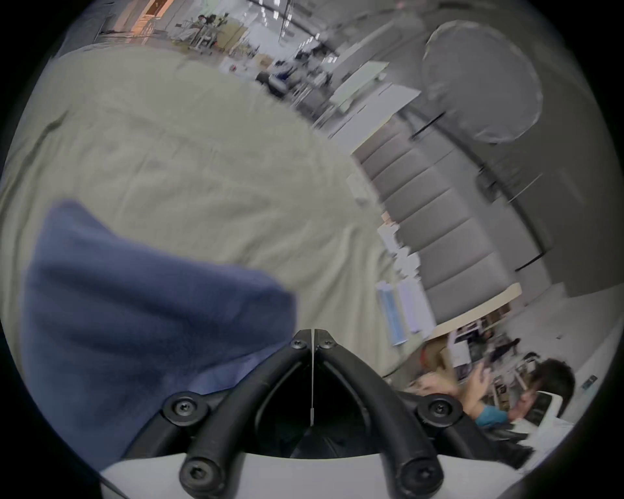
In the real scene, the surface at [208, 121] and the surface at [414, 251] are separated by 32.1 in, point to point.
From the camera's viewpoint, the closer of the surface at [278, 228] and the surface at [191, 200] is the surface at [191, 200].
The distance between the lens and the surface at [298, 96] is 135.8 in.
